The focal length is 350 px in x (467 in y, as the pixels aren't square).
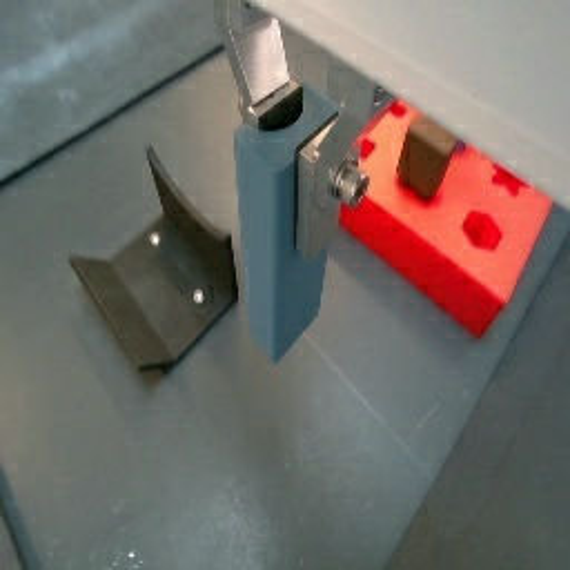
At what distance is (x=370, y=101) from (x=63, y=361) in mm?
328

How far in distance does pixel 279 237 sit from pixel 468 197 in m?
0.276

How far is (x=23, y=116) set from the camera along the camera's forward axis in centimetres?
41.7

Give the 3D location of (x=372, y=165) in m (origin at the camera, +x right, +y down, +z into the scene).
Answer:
(0.097, -0.092, 0.356)

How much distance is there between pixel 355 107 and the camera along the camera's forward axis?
105 millimetres

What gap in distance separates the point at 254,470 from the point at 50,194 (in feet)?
1.128

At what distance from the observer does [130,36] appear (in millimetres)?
473

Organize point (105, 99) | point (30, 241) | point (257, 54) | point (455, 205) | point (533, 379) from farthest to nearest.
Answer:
point (105, 99) > point (30, 241) > point (455, 205) > point (533, 379) > point (257, 54)

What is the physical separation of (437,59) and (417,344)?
288mm

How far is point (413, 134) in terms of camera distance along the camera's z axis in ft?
1.001

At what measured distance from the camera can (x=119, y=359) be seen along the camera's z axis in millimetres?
320

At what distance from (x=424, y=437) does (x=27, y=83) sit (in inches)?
20.74

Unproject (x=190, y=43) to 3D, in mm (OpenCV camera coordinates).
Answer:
(-131, -270, 513)

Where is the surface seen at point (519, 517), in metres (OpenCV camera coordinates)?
(0.152, 0.110, 0.217)

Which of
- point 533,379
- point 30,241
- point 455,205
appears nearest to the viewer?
point 533,379

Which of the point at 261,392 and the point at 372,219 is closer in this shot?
the point at 261,392

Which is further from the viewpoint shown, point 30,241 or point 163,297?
point 30,241

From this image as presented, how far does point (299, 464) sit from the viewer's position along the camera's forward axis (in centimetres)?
28.1

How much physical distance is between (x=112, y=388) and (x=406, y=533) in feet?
0.850

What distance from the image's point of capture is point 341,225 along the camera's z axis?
0.386 meters

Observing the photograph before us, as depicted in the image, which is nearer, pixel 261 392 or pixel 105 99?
pixel 261 392

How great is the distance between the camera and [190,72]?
51.5 centimetres

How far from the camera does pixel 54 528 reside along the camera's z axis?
26.1 cm
